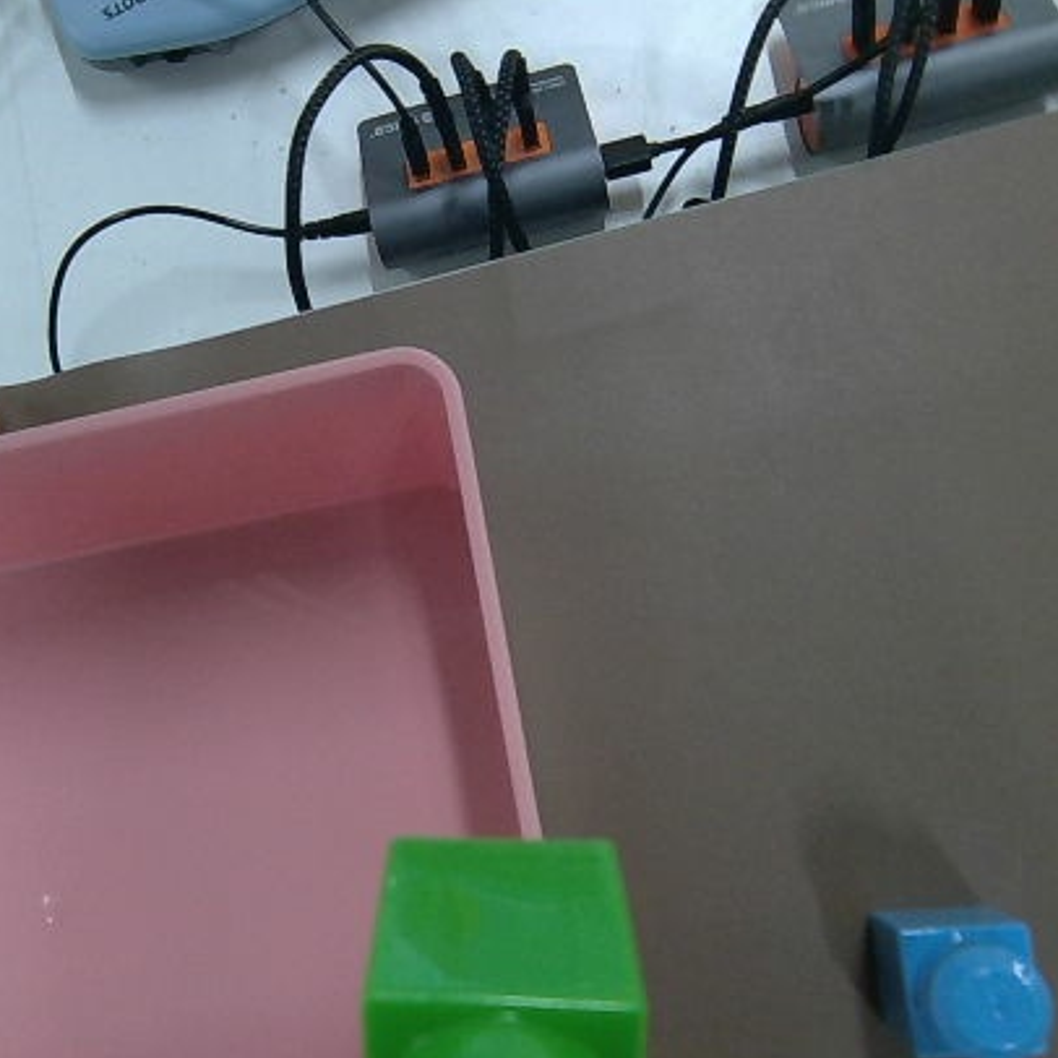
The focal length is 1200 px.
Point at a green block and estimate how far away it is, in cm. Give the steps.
Pixel: (499, 996)
Edge pixels: (363, 1000), (644, 1000)
Span in the image = 644 − 363 = 281 px
Physical span ≈ 3.0 cm
Depth = focal length × physical span / span in the image = 1200 × 3.0 / 281 = 12.8 cm
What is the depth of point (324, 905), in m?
0.36
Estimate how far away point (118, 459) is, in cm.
31.6
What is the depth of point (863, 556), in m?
0.35
